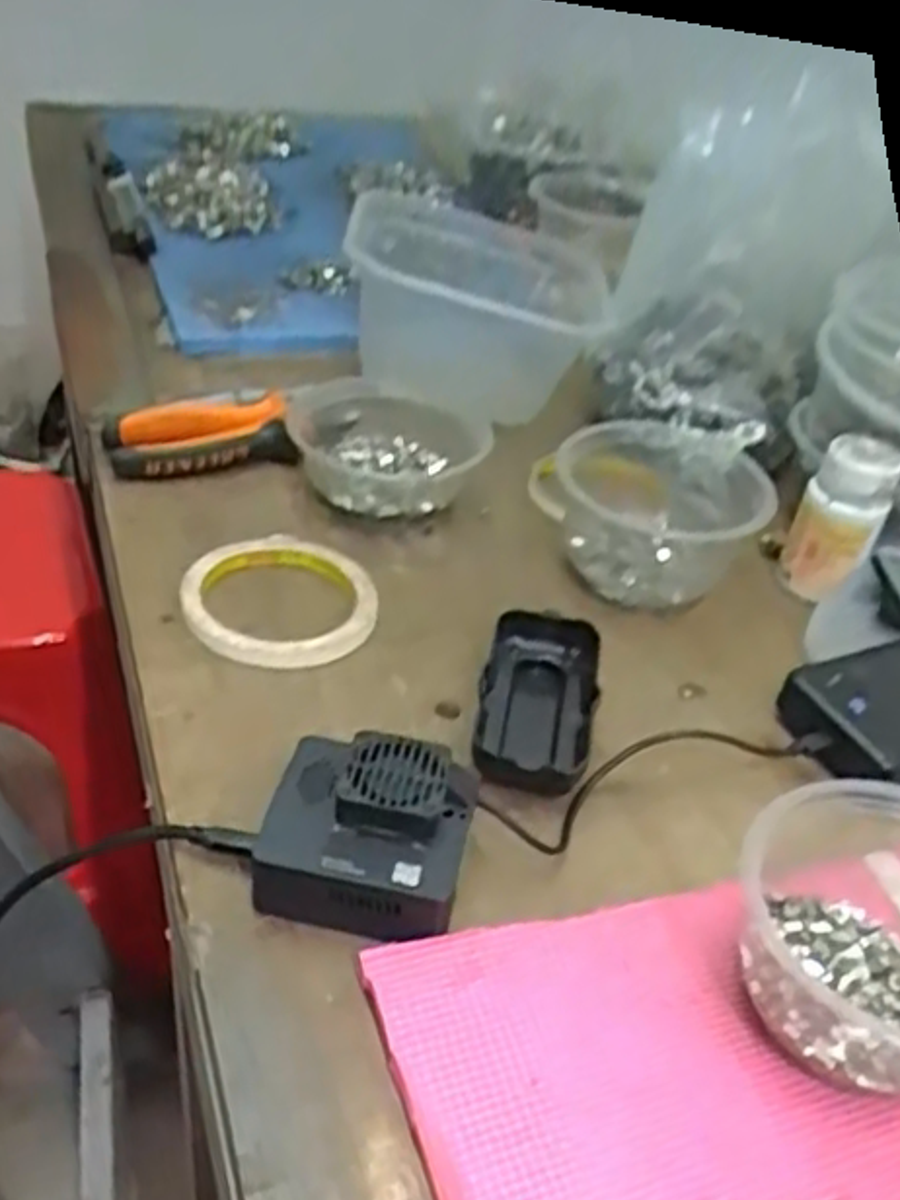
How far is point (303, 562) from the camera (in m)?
0.558
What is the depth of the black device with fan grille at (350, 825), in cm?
43.3
